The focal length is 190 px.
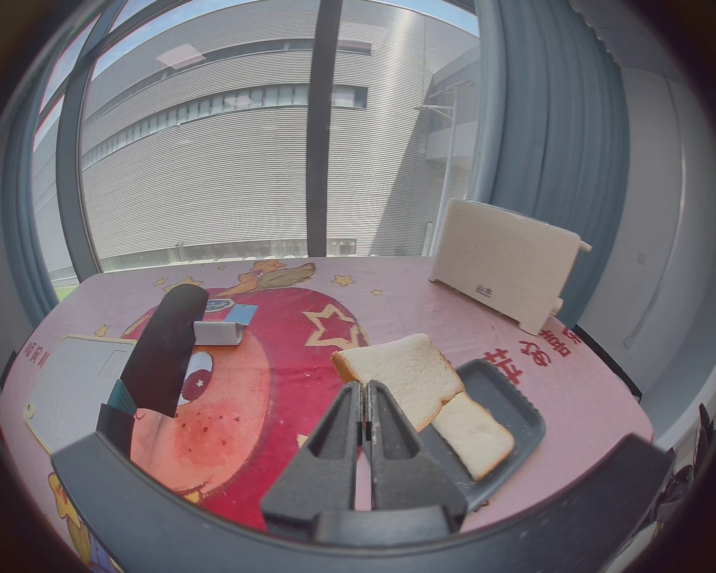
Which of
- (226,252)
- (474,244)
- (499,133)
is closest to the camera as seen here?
(474,244)

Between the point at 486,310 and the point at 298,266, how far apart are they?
36.6 cm

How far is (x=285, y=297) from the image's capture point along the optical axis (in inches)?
11.65

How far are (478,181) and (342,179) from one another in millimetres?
487

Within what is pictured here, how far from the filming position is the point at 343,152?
0.59 m

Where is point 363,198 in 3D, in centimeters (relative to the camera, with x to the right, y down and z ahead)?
(2.2, -32.7, 68.8)

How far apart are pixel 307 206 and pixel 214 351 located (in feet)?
1.88

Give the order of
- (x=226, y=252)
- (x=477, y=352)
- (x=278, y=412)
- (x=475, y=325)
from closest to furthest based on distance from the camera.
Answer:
(x=278, y=412), (x=477, y=352), (x=475, y=325), (x=226, y=252)

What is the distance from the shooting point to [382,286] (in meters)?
0.34

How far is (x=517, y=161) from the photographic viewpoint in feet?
1.55

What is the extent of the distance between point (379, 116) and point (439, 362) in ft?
2.52

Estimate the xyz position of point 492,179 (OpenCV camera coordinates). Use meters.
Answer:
(0.462, -0.368, 0.535)

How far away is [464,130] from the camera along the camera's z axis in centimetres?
57.5

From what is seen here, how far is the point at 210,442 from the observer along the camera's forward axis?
0.11 meters

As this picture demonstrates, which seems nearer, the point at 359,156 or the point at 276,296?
the point at 276,296

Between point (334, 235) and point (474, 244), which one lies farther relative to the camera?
point (334, 235)

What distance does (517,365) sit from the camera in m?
0.19

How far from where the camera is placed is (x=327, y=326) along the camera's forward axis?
244 millimetres

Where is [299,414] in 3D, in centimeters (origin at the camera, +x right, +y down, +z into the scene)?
(-4.9, 10.8, 14.5)

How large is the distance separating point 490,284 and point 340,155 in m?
0.62

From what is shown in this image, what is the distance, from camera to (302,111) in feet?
1.62

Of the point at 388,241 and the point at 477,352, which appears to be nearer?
the point at 477,352

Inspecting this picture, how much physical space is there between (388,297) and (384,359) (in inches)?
8.30
